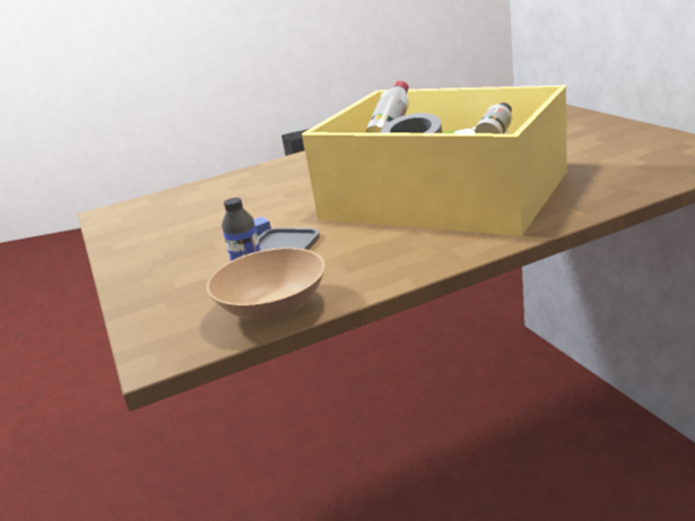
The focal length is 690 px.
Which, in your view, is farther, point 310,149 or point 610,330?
point 610,330

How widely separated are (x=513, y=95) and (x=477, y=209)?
0.31 meters

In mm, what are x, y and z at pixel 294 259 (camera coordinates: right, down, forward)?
(-84, -2, 1097)

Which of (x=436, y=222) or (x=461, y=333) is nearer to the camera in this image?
(x=436, y=222)

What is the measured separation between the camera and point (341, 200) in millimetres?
1289

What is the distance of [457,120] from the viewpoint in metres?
1.42

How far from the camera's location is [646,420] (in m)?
1.83

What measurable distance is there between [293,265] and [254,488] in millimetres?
952

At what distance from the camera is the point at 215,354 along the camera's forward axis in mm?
955

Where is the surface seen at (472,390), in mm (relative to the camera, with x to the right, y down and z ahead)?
(372, 386, 2051)

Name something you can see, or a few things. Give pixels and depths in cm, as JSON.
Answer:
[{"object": "bowl", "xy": [267, 283], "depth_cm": 109.8}, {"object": "bottle", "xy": [390, 107], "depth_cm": 129.9}]

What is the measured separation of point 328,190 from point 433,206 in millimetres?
212

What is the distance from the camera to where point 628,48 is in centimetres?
154.0

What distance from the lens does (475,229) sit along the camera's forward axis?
1177 mm

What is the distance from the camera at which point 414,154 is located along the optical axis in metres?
1.17

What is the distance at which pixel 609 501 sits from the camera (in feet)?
5.28

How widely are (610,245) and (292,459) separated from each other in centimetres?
102.6
